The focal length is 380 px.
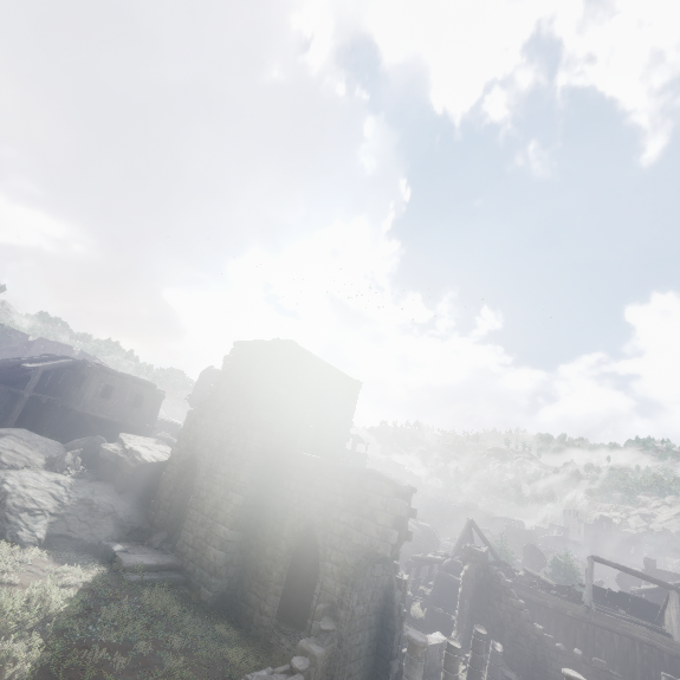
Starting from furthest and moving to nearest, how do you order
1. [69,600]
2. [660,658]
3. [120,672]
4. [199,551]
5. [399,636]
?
[660,658], [199,551], [399,636], [69,600], [120,672]

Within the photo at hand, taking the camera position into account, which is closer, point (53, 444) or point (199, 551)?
point (199, 551)

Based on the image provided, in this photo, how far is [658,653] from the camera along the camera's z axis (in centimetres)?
2333

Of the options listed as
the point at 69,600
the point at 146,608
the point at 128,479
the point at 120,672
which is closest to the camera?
the point at 120,672

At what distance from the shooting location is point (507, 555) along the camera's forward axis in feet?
144

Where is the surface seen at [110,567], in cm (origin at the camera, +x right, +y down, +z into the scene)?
(-841, 836, 1379)

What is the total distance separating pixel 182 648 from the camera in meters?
10.7

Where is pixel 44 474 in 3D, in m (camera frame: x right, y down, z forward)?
(-12.71, 5.86, 16.05)

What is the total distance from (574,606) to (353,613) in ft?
72.5

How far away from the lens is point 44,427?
24.6m

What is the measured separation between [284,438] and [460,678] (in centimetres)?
1510

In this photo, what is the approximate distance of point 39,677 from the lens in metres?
8.03

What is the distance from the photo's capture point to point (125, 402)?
2629 centimetres

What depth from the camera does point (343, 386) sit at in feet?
65.7

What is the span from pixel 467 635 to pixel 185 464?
1911 centimetres

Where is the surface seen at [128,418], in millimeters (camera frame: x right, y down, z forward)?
(-14996, 5645, 26479)

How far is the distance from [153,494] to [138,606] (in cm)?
829

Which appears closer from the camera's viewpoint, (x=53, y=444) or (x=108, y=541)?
(x=108, y=541)

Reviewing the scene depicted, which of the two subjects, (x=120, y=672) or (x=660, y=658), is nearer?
(x=120, y=672)

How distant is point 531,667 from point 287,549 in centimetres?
1749

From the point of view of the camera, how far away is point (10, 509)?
13.3m

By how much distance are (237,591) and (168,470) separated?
263 inches

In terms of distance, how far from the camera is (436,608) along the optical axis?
2762 centimetres
